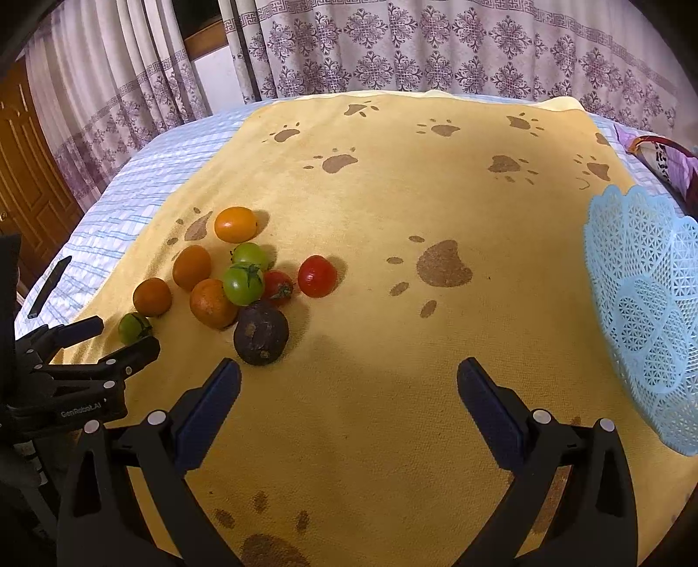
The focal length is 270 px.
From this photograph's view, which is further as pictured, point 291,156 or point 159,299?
point 291,156

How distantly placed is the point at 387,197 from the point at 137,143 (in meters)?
1.342

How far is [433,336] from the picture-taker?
15.2cm

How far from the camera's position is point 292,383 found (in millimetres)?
152

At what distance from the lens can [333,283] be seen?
186 mm

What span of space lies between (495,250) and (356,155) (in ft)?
0.655

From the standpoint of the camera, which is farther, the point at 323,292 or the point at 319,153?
the point at 319,153

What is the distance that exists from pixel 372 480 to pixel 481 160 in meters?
0.308

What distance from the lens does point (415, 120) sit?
0.332 meters

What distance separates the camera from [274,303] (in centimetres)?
18.6

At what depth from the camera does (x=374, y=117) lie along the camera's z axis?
351 millimetres

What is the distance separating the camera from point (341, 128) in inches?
13.67

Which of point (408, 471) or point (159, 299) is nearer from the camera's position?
point (408, 471)

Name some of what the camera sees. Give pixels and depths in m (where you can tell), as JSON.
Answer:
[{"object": "red tomato", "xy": [317, 276], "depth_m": 0.177}, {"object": "light blue lattice basket", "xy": [646, 314]}]

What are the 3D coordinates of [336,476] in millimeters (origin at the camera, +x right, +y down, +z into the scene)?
(-5, 97, 112)

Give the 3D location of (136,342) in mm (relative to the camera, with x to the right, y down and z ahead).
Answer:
(-139, 37, 136)

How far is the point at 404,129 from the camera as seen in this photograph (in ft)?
1.046

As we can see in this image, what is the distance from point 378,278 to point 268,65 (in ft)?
2.775
